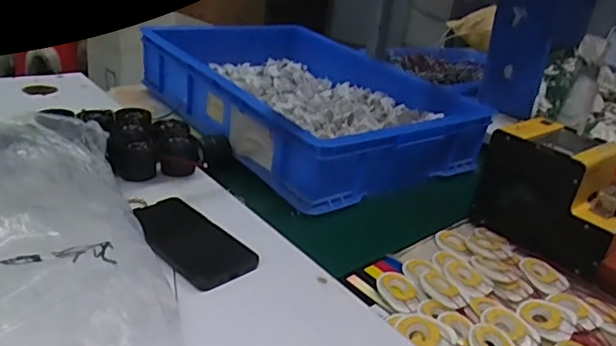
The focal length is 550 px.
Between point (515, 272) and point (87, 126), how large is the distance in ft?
1.819

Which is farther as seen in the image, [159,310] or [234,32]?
[234,32]

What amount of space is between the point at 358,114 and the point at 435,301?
0.535 m

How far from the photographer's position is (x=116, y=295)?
433mm

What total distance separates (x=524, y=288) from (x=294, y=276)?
0.914 ft

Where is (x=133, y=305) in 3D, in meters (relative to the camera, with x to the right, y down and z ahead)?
(-0.140, 0.107, 0.441)

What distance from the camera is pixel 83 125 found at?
670 mm

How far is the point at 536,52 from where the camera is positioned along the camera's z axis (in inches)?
44.34

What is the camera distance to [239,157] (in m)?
0.900

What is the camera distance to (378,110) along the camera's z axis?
3.576 feet

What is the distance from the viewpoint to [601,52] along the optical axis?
0.862 meters

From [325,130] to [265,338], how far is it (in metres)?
0.569

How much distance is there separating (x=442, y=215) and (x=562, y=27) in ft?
1.805

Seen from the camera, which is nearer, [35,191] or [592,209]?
[35,191]

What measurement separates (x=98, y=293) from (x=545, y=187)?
0.534 metres

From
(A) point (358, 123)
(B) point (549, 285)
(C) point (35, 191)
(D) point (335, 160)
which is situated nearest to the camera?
(C) point (35, 191)

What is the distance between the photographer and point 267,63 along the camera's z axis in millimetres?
1308

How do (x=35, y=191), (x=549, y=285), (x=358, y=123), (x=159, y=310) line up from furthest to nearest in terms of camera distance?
(x=358, y=123), (x=549, y=285), (x=35, y=191), (x=159, y=310)

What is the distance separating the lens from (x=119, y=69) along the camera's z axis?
2.595 m

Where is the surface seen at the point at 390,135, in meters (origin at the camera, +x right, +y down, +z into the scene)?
(0.122, -0.055, 0.808)

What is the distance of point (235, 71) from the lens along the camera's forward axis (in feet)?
3.965

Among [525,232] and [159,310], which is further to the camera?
[525,232]

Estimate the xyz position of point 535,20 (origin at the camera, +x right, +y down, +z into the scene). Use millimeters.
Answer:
(475, -319, 1143)
